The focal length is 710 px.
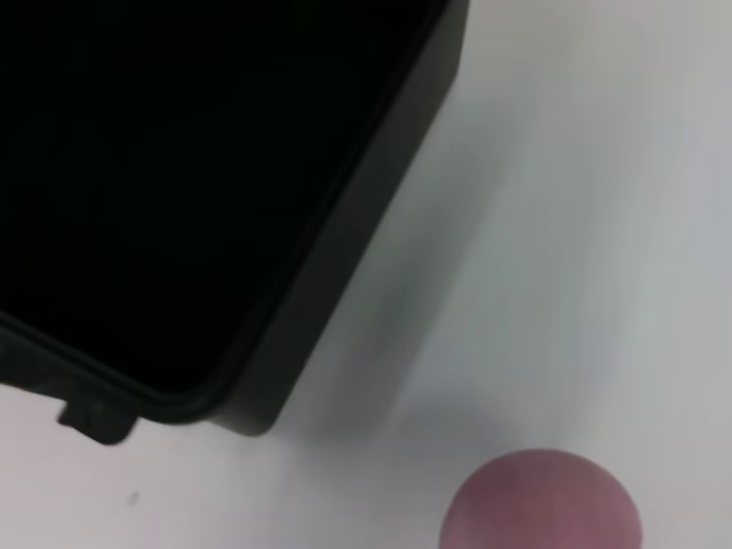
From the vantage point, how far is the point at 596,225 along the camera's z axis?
11.72 inches

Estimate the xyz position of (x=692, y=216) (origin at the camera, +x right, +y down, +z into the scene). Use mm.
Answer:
(144, -21, 299)

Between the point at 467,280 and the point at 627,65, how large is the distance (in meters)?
0.122

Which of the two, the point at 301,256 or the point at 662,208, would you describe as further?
the point at 662,208

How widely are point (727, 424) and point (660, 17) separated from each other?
0.178 metres

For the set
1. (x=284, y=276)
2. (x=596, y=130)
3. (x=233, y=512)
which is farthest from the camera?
(x=596, y=130)

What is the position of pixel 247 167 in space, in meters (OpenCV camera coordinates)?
(-0.042, -0.043, 0.303)

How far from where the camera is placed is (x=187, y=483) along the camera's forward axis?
0.899 ft

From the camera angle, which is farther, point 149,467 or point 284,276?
point 149,467

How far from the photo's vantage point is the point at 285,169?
0.302m

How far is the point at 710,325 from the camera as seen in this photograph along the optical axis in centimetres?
29.0

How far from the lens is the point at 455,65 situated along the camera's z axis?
0.988 ft

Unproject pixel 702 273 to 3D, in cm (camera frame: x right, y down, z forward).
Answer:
(14.6, 0.2, 29.4)

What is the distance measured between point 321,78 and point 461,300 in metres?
0.116

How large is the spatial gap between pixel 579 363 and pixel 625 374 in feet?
0.060

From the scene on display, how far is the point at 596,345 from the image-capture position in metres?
0.287

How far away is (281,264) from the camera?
0.661 feet

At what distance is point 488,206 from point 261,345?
141 mm

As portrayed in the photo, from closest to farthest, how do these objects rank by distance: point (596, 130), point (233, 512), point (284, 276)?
point (284, 276), point (233, 512), point (596, 130)

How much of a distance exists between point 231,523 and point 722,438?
7.60 inches

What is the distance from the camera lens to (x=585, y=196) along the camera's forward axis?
11.83 inches

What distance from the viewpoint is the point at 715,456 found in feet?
0.915

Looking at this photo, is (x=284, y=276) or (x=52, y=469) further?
(x=52, y=469)
